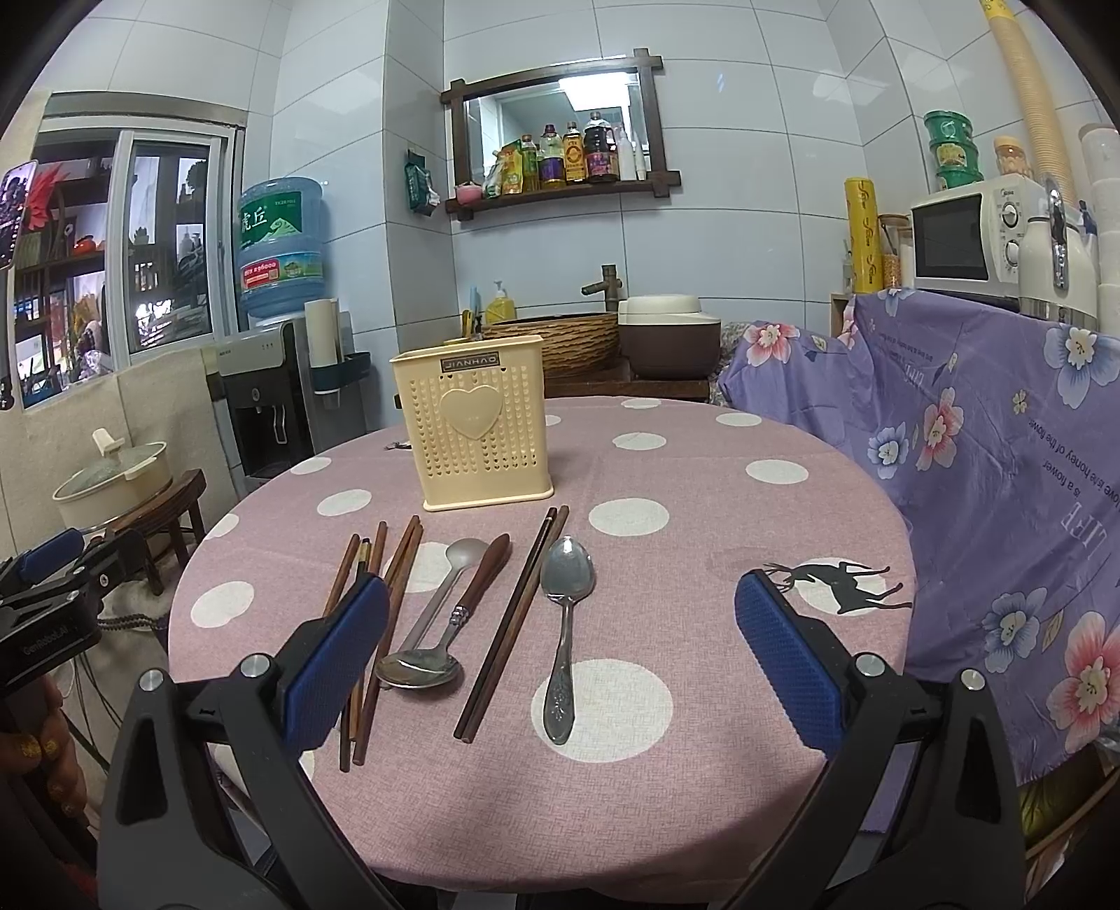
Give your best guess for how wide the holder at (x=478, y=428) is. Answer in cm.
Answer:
12.9 cm
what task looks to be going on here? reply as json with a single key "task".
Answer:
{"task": "putting the utensils into the basket"}
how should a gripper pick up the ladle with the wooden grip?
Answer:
by its wooden handle
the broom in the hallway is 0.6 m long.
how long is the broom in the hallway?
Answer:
0.6 m
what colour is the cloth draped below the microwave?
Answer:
it's purple with pink, blue and white flowers on it.
